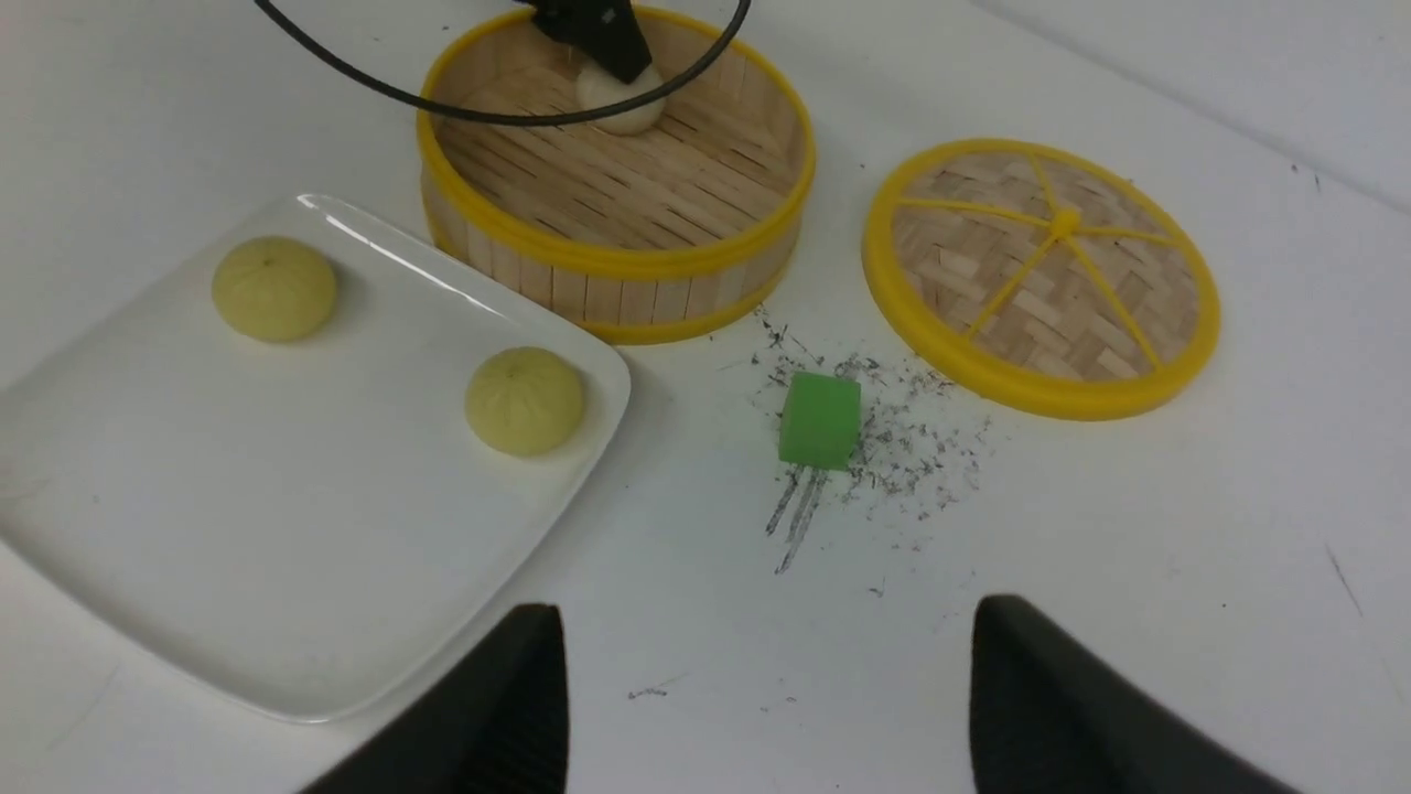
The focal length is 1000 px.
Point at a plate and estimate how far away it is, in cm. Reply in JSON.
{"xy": [261, 500], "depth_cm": 45.8}
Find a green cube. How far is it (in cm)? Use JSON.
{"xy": [820, 426], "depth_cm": 49.5}
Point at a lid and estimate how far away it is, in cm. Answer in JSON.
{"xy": [1041, 282], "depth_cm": 57.8}
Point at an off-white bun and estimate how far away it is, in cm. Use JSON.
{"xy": [604, 92], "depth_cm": 59.1}
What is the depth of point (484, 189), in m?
0.563
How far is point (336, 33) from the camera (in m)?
0.666
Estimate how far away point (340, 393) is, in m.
0.497
